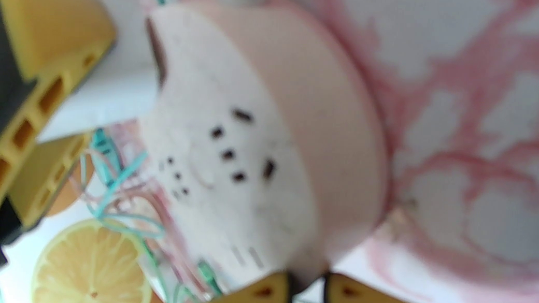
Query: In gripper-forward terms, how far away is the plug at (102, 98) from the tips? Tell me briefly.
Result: 1.6 centimeters ahead.
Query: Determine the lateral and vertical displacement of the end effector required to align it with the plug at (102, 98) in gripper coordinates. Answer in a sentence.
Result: The alignment correction needed for the plug at (102, 98) in the tool frame is 5.8 centimeters to the left and 5.4 centimeters up.
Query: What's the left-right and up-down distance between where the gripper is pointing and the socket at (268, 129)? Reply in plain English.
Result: 1.1 centimeters to the left and 4.9 centimeters up, then it's aligned.
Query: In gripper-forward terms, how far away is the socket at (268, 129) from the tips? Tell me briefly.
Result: About 0.8 centimeters.
